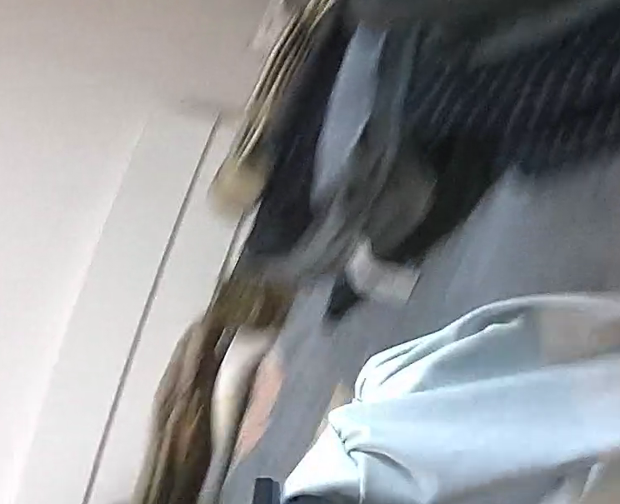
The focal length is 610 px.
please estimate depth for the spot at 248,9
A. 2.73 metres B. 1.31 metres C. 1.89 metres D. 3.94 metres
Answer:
C
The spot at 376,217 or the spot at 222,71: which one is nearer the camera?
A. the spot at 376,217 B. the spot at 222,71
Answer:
A
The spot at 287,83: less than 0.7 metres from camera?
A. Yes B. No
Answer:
A
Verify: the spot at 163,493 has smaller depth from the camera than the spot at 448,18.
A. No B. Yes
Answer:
A
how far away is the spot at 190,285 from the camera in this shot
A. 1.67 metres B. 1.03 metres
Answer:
A
